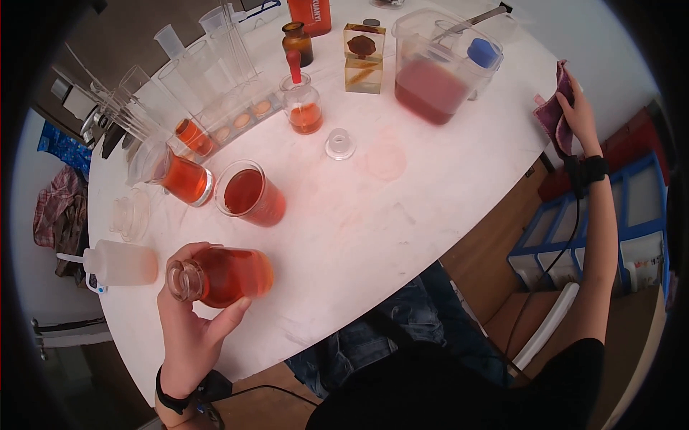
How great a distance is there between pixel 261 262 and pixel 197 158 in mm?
207

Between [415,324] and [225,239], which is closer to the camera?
[225,239]

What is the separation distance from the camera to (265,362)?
0.710 feet

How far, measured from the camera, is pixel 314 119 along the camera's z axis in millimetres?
252

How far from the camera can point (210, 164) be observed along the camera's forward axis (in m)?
0.267

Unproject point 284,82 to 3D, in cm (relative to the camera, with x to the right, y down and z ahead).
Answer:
(-6.8, -15.1, 19.9)

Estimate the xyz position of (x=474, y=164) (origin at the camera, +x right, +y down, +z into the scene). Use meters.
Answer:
(0.171, -0.076, 0.255)

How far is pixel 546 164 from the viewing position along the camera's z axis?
1.058m

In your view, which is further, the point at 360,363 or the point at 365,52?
the point at 360,363

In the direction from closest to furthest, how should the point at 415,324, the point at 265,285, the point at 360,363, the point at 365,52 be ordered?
the point at 265,285 → the point at 365,52 → the point at 360,363 → the point at 415,324

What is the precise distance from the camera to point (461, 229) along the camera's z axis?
0.786 feet

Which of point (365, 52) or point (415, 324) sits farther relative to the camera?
point (415, 324)

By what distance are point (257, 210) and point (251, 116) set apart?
0.177 meters

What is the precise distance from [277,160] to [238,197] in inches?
2.92

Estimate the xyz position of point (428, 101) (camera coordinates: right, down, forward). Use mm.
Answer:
(100, -148, 231)

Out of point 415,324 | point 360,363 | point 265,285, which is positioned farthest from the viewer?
point 415,324

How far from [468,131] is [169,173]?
391mm

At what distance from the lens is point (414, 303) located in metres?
0.381

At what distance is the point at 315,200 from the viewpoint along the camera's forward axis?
9.98 inches

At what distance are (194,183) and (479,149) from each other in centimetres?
39.7

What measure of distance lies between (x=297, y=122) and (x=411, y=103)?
0.150 metres

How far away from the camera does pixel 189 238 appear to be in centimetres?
24.7

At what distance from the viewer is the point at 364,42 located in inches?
8.26
